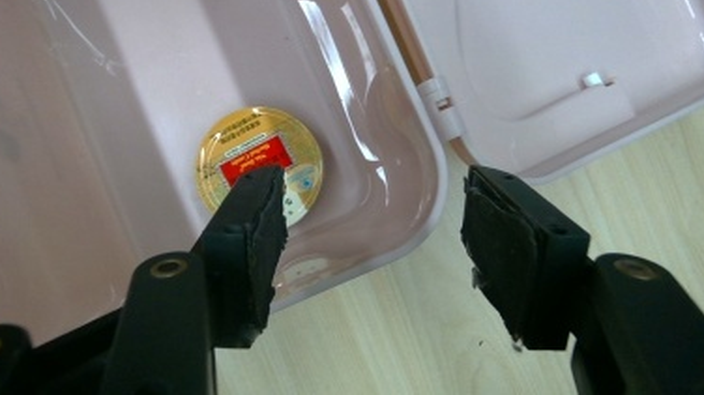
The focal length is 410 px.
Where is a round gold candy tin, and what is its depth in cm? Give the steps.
Pixel: (257, 137)
Edges: (198, 151), (322, 175)
Span in pixels = √((322 - 198)² + (175 - 151)²) = 126 px
Actual span ≈ 6.8 cm
Distance = focal length × actual span / span in pixels = 410 × 6.8 / 126 = 22.1 cm
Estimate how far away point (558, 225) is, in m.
0.07
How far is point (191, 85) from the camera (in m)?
0.24
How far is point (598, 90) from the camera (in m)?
0.16
